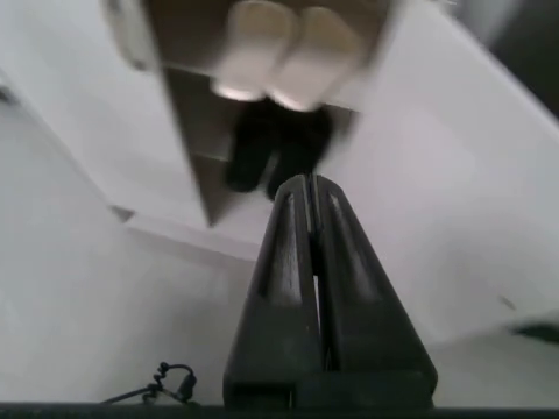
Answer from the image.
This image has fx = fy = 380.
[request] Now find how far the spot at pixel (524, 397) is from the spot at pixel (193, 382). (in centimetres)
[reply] Looks like 73.5 cm.
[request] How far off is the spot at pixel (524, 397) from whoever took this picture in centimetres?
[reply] Roughly 83.2 cm.
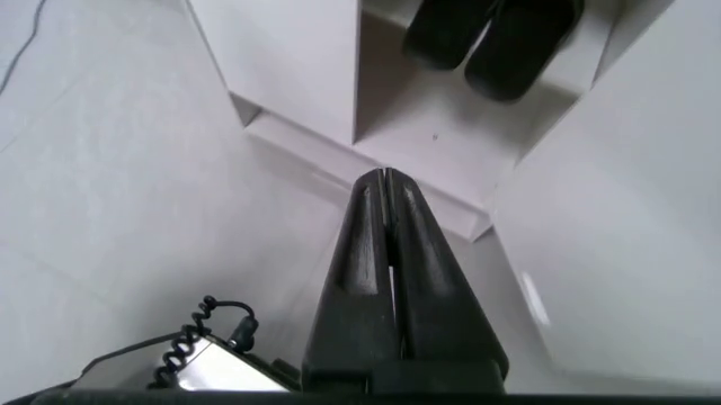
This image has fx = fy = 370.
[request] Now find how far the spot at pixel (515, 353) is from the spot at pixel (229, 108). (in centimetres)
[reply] Looks like 76.6 cm.
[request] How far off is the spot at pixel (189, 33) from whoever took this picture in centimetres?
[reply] Roughly 90.5 cm.
